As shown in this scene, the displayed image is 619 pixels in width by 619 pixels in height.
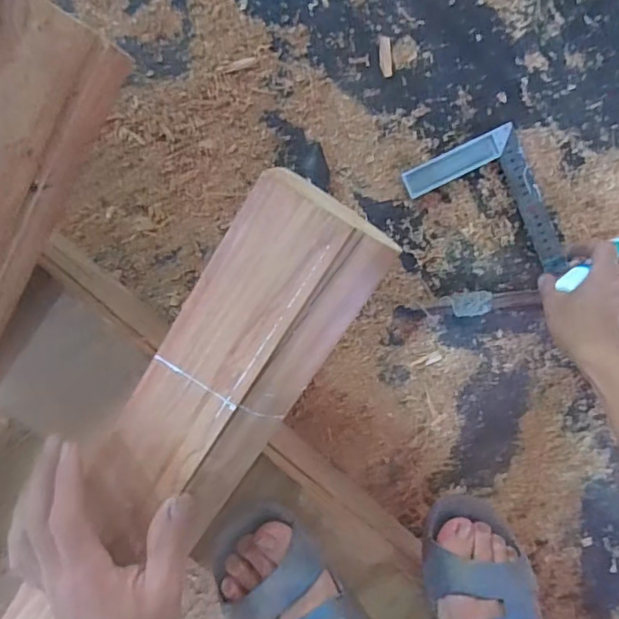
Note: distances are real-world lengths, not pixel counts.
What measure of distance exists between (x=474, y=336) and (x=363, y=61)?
1.110ft

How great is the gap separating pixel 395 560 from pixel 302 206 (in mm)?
351

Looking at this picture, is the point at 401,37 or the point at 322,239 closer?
the point at 322,239

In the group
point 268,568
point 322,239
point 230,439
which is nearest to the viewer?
point 322,239

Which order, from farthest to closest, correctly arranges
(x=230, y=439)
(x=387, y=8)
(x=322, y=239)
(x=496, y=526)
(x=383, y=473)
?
(x=383, y=473), (x=387, y=8), (x=496, y=526), (x=230, y=439), (x=322, y=239)

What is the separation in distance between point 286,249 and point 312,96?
0.351m

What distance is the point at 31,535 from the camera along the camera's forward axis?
34.8 cm

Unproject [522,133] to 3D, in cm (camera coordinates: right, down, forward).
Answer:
(24.3, -20.0, 62.2)

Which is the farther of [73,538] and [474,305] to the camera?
[474,305]

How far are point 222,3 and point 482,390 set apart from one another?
20.91 inches

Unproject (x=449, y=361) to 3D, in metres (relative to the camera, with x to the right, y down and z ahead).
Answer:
(0.167, 0.062, 0.652)

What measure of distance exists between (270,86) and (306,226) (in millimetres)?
354

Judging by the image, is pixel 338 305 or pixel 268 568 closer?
pixel 338 305

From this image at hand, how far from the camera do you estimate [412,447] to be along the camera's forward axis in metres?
0.661

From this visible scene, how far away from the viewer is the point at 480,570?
47.4 centimetres

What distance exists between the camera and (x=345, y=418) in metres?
0.655

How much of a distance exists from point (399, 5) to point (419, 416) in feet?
1.536

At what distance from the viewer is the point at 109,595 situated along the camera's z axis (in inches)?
13.33

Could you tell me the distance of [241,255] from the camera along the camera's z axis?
327 mm

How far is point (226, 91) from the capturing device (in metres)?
0.606

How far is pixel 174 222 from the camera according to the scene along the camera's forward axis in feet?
2.070

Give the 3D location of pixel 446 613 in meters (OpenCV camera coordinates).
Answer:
(0.117, 0.261, 0.468)

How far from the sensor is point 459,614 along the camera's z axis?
0.459m
